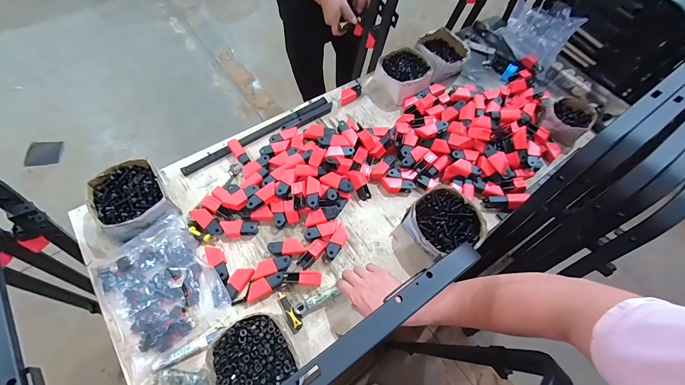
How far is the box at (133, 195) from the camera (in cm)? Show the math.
Edge pixels: (93, 218), (162, 180)
Physical span across the view ≈ 17.7 cm
Span in pixels = sqrt((162 - 93)^2 + (218 - 180)^2) = 79 px
Focal length ≈ 290 px
Distance from the camera = focal length * physical span / span in pixels = 290 * 17.7 / 79 = 65.0 cm
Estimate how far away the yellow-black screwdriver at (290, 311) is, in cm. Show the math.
Edge pixels: (278, 295), (300, 329)
Physical span across the view ≈ 8.7 cm
Span in pixels = sqrt((300 - 278)^2 + (329 - 295)^2) = 40 px
Distance from the camera = focal length * physical span / span in pixels = 290 * 8.7 / 40 = 63.1 cm
